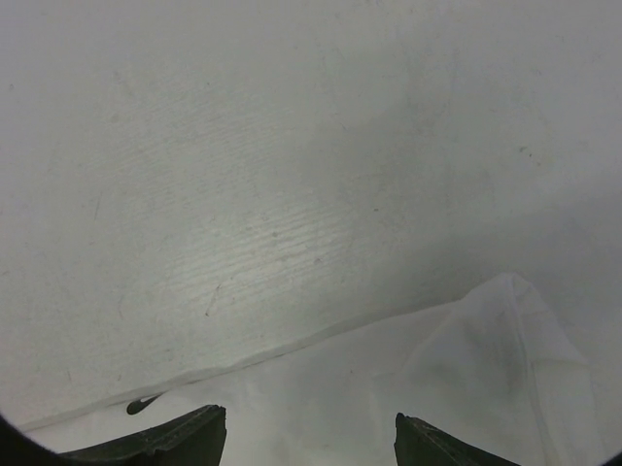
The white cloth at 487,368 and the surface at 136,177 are two hundred nineteen millimetres apart.
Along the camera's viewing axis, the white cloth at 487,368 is one hundred ninety-four millimetres out.
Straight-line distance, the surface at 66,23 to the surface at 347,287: two hundred thirty-one millimetres.
